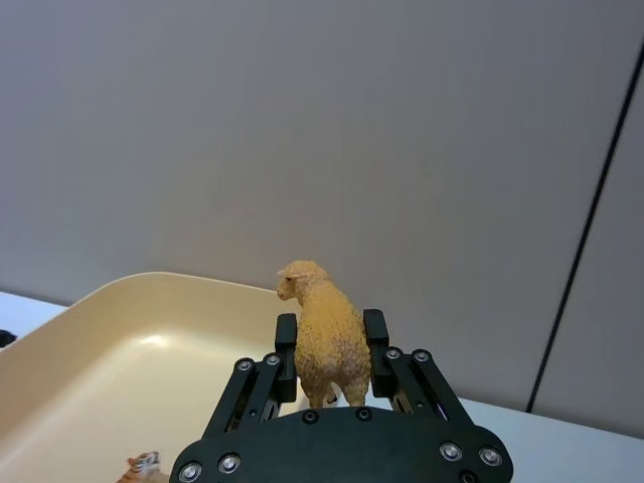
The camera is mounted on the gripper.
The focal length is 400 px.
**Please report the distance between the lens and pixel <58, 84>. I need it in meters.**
0.375

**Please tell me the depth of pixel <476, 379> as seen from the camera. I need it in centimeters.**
37.5

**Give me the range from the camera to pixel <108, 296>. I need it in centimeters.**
39.9

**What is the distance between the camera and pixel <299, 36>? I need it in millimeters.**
299

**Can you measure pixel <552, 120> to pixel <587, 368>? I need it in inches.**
8.5

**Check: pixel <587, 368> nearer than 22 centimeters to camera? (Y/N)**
N

